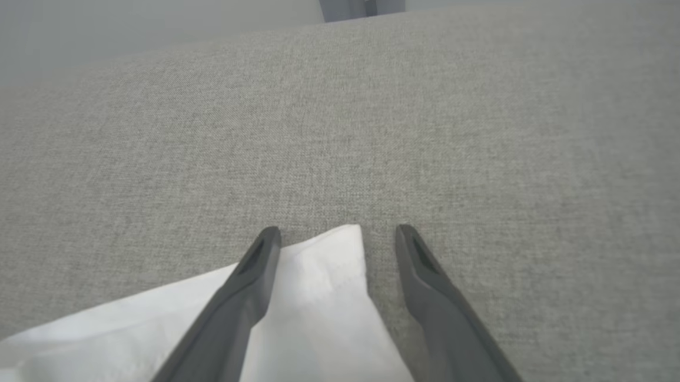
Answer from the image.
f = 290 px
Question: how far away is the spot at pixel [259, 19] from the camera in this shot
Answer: 43.1 centimetres

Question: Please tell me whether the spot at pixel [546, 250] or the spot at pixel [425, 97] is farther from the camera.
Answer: the spot at pixel [425, 97]

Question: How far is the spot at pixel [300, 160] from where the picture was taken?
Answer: 12.0 centimetres

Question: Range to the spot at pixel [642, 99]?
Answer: 11.1 centimetres

